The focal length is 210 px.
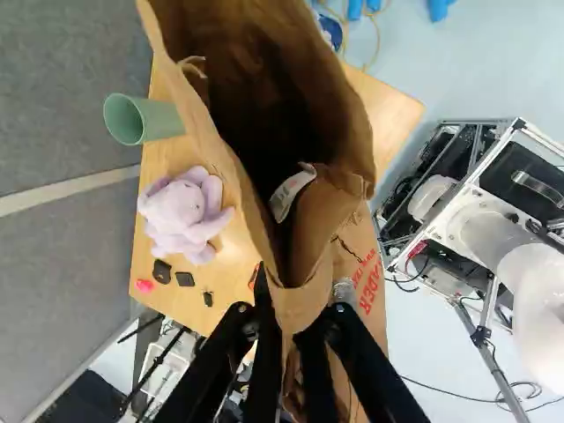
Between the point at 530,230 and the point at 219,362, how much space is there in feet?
2.789

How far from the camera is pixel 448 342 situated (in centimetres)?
149.8

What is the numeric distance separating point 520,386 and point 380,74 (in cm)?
241.1

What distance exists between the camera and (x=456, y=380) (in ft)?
5.342

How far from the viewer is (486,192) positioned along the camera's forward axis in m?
0.577

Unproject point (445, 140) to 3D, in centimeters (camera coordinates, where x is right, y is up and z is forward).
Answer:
(71.0, 36.1, 94.7)

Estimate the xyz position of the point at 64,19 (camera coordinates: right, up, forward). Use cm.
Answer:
(-38.2, 33.9, 32.5)

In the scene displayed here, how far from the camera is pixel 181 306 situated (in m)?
0.853

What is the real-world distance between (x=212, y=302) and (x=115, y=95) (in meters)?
0.698

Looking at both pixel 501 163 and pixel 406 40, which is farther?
pixel 406 40

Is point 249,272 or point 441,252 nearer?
point 249,272

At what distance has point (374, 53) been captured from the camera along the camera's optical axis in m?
0.946

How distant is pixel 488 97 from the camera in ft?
3.008

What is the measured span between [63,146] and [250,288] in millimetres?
594

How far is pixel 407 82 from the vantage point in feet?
3.168

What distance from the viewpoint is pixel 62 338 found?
2.189 feet

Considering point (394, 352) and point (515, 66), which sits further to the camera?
point (394, 352)

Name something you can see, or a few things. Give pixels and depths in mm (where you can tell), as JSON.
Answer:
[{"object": "green cup", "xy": [154, 120], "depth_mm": 402}, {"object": "pale label", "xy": [291, 189]}]
